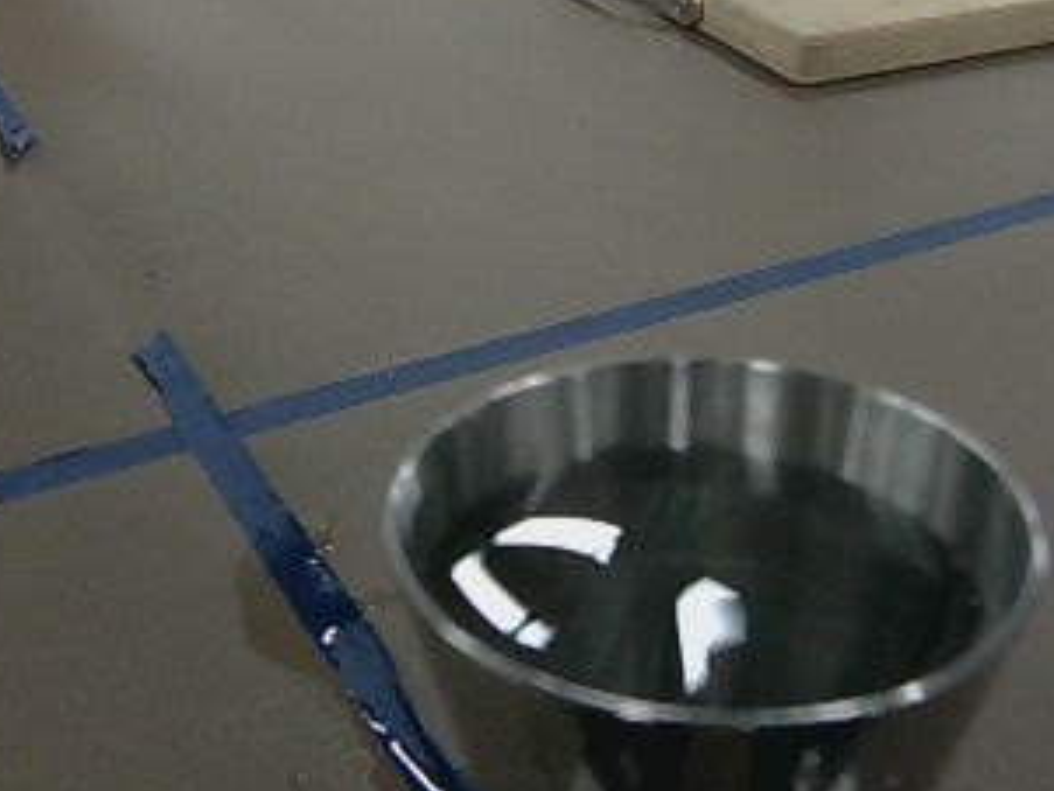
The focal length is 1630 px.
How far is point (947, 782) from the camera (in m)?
0.26
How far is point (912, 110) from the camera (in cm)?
51.3
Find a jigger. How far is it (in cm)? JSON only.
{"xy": [723, 596], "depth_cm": 18.3}
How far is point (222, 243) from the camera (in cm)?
41.5
